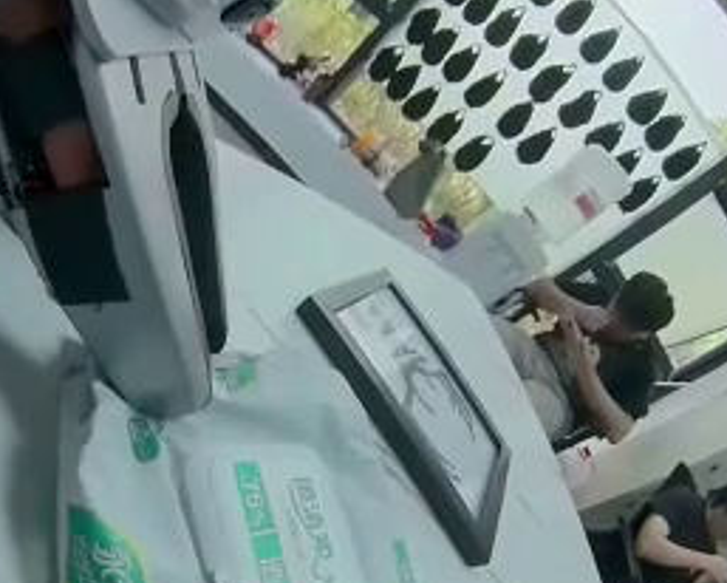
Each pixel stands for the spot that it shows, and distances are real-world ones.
**How far from the spot at [533, 239] is the spot at [357, 123]?**
1.3 metres

**Report the depth value at the spot at [230, 83].**
2.5 metres

**distance camera the spot at [388, 244]**
0.5 metres

**What depth does the camera see the spot at [553, 315] at?**
1.7 metres

